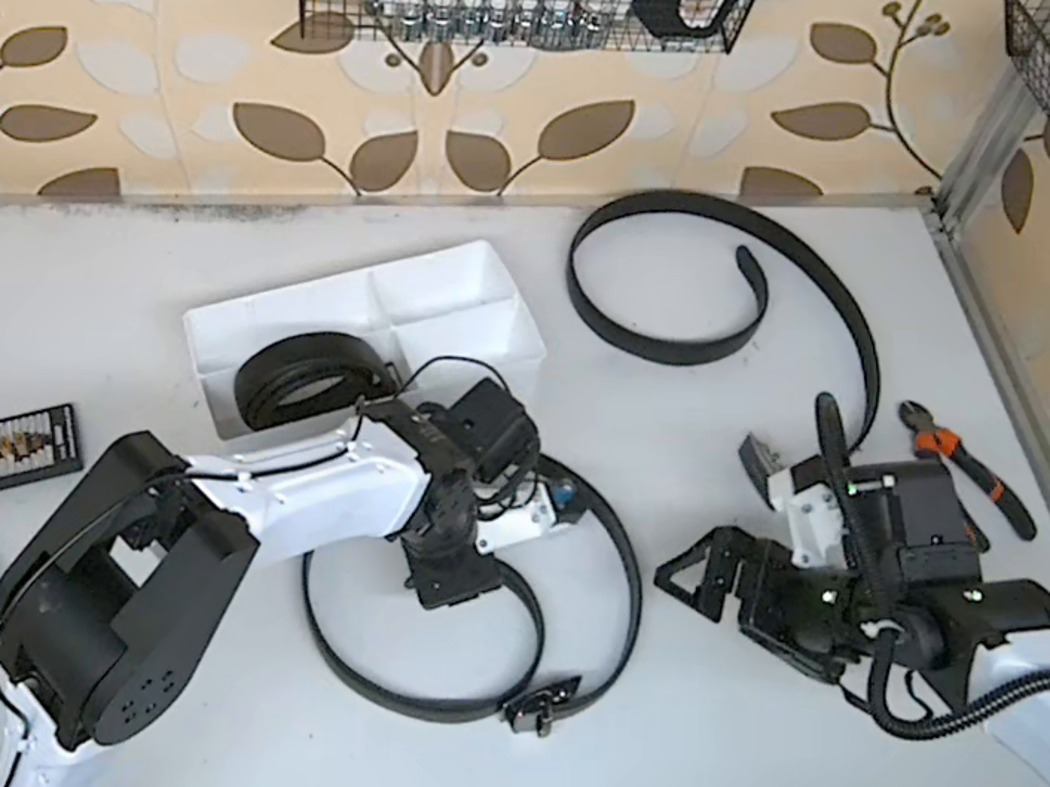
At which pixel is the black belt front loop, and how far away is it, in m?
(292, 380), 0.955 m
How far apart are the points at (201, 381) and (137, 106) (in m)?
0.346
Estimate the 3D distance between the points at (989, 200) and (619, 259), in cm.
42.9
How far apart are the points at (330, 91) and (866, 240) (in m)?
0.602
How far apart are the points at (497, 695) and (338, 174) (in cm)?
60.7
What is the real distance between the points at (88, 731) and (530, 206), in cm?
85.3
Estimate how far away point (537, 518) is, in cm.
86.2
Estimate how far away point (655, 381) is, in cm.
108.3
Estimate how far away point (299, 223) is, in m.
1.222
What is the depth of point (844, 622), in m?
0.723
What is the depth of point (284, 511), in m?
0.574
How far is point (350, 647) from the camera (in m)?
0.901
